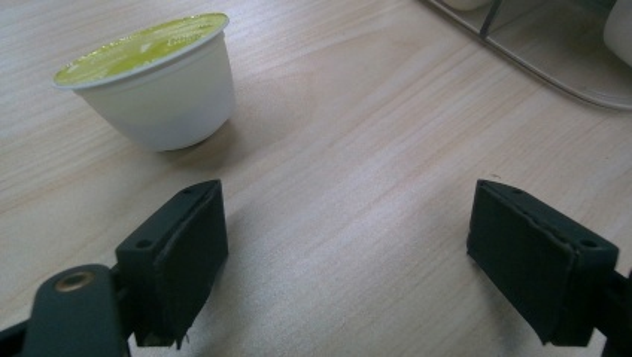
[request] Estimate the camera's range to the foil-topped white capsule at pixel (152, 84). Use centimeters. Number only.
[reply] 9.1
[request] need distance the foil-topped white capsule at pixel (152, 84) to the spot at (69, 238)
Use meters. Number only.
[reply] 0.060
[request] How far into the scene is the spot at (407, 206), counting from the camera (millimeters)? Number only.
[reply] 113
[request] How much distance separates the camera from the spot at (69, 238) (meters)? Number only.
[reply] 0.106
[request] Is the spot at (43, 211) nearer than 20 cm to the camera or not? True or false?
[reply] true
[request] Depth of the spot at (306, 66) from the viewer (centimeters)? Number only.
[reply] 14.5
